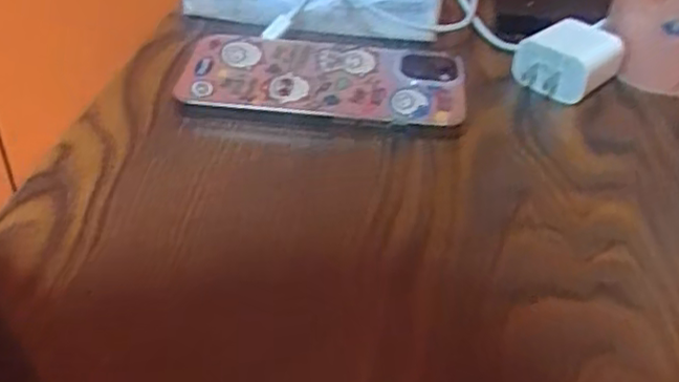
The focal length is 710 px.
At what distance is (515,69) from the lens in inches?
14.60

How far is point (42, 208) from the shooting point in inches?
11.42

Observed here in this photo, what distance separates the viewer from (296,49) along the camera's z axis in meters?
0.369

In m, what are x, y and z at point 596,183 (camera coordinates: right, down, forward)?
(0.115, -0.004, 0.318)

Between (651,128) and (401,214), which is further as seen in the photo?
(651,128)

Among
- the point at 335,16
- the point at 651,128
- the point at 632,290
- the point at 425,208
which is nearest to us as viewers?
the point at 632,290

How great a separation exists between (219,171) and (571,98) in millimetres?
181

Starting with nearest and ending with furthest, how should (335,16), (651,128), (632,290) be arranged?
1. (632,290)
2. (651,128)
3. (335,16)

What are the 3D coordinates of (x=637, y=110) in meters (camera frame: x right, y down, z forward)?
(0.150, -0.040, 0.360)

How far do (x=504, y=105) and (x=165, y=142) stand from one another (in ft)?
0.555

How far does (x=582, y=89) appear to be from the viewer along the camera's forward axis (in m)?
0.358

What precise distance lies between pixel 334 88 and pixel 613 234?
144mm

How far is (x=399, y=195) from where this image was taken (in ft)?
1.000

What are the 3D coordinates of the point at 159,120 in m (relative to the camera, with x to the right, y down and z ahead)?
(-0.087, -0.034, 0.344)

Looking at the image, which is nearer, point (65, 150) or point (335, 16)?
point (65, 150)

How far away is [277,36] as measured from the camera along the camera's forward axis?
38.6 centimetres

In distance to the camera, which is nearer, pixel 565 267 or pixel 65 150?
pixel 565 267

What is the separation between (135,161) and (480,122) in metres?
0.163

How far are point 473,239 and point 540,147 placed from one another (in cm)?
7.6

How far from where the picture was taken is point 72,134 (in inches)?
12.92

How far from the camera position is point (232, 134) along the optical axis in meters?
0.338

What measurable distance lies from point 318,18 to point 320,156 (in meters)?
0.099

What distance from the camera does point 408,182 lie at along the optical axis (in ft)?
1.023
